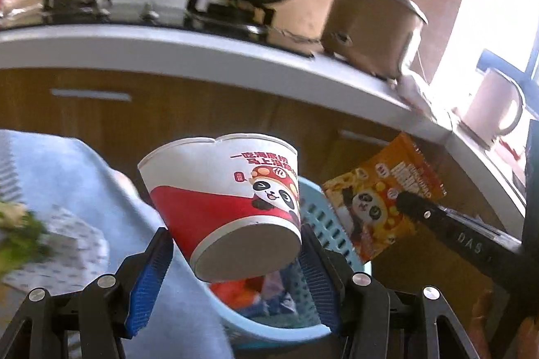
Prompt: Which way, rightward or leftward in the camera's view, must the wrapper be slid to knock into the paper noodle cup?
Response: leftward

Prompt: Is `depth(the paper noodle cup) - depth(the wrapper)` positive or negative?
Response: negative

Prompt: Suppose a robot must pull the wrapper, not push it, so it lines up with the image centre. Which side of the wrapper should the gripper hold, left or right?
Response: left

